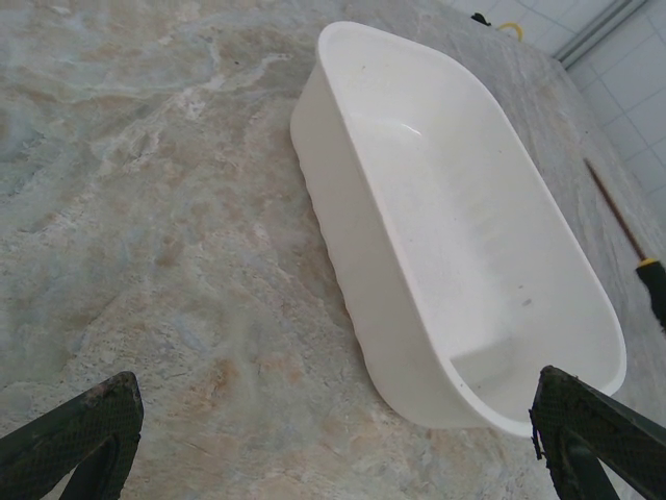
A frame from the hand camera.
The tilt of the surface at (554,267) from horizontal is 84 deg.
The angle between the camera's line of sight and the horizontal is 48 deg.
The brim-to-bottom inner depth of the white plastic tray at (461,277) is 6 centimetres.
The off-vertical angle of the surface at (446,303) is 89 deg.
